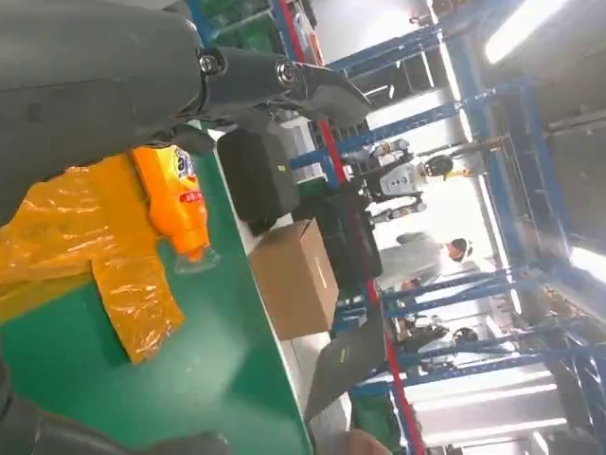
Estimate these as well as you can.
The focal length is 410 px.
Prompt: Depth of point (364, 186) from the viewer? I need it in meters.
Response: Close to 2.677 meters.

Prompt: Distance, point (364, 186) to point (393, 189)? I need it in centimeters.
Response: My estimate is 18.9 centimeters.

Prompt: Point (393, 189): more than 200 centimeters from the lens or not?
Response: Yes.

